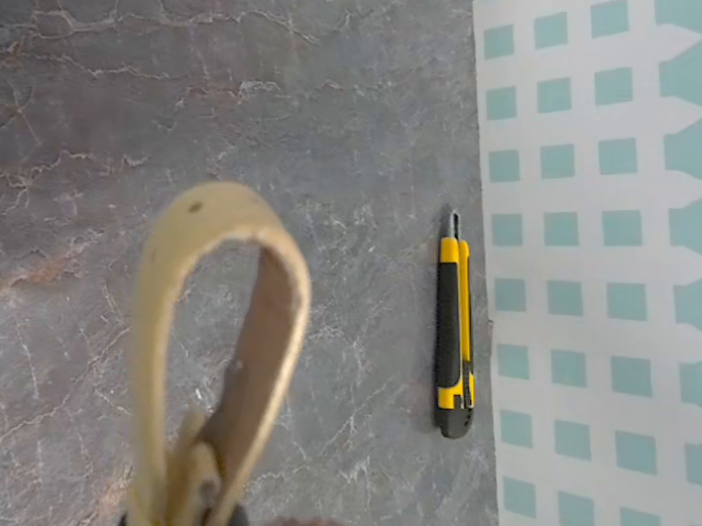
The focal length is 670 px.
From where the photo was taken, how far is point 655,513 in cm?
68.2

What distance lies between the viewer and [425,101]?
563 mm

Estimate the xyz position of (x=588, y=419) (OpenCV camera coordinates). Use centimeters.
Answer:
(20.2, 12.7, 70.5)

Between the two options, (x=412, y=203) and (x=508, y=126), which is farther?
(x=508, y=126)

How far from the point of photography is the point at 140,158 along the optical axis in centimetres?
30.4

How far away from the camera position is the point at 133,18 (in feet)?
0.977

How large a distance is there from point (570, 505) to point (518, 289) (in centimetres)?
18.8

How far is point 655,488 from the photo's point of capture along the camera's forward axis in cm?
68.0

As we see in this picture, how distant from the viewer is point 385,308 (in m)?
0.503

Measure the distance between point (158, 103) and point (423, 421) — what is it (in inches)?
13.11

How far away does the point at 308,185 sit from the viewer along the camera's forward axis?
1.390ft

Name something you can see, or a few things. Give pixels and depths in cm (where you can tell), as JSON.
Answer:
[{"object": "beige strap wristwatch", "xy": [215, 317]}, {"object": "yellow-and-black utility knife", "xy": [455, 323], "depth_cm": 56.6}]

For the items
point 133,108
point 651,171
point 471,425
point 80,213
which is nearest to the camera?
point 80,213

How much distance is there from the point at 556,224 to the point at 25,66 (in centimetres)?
56.2

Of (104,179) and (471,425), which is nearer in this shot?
(104,179)

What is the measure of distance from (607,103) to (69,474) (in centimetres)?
57.9

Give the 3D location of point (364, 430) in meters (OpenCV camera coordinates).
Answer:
(0.002, 0.102, 0.478)

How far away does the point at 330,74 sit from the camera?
0.447 m
